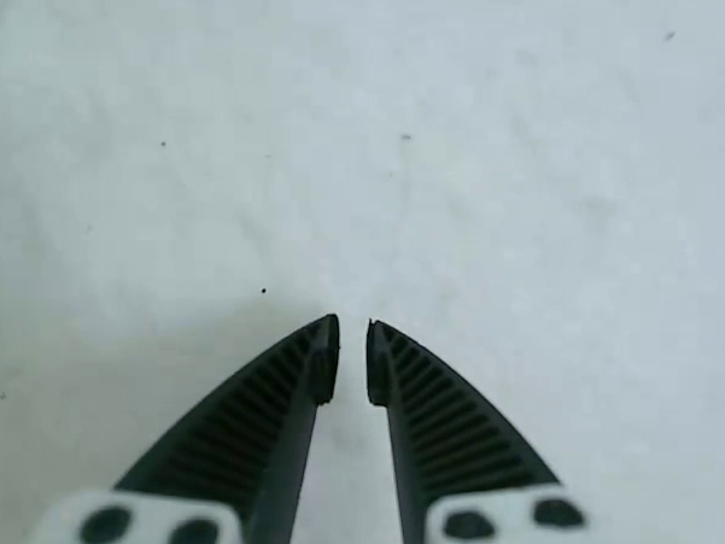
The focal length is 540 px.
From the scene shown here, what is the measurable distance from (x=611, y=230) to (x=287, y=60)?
0.10 meters

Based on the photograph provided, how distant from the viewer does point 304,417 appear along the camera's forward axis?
0.359 feet

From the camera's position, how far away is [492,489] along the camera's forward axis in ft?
0.28

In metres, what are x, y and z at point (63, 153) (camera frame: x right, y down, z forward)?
(-0.075, -0.030, 0.141)

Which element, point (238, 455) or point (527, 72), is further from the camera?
point (527, 72)

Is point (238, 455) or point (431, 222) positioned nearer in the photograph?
point (238, 455)

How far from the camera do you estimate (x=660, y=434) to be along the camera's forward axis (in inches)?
6.15

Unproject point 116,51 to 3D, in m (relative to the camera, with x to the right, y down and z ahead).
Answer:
(-0.063, -0.057, 0.143)

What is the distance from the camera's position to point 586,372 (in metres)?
0.15

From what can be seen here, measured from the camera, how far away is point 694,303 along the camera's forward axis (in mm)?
160

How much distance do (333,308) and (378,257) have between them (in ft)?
0.06

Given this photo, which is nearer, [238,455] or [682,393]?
[238,455]

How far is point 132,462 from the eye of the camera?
5.47 inches

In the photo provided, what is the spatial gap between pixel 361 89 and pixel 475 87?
33 millimetres

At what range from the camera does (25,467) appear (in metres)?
0.14

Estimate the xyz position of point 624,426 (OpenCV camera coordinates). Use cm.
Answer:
(7.6, 4.5, 15.5)

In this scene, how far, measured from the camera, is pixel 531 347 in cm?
15.3

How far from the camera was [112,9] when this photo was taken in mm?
143

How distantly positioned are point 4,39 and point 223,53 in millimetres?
54

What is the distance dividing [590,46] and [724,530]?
0.15 meters

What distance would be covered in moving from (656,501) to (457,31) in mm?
147
